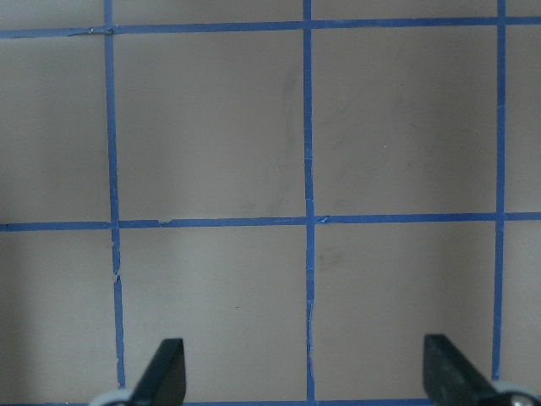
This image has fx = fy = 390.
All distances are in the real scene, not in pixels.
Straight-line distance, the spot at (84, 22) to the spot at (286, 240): 36.2 cm.
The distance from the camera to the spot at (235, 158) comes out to 48.3 cm.
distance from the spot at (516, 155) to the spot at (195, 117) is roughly 39.8 cm
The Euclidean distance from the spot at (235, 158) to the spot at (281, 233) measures 10.8 cm.
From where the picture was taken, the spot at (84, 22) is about 47.3 cm away.
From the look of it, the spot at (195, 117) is 48.0 cm from the camera.
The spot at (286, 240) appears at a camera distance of 49.0 cm.
